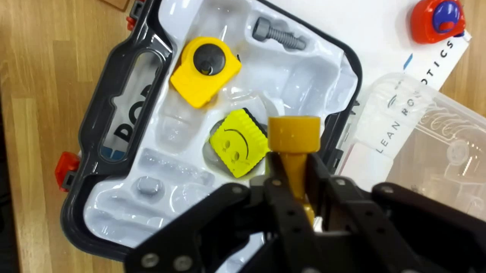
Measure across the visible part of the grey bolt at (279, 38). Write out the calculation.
True size ≈ 5.5 cm
Edge pixels: (254, 25), (302, 50)
Size in the image = √((302 - 254)² + (50 - 25)²) = 54 px
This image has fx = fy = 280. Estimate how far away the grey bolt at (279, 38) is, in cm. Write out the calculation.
Distance = focal length × true size / size in the image = 280 × 5.5 / 54 = 28.5 cm
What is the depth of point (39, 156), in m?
0.39
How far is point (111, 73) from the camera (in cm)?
24.5
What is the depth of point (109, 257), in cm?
26.6
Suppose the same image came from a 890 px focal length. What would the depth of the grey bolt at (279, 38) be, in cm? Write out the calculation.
Distance = focal length × true size / size in the image = 890 × 5.5 / 54 = 90.6 cm
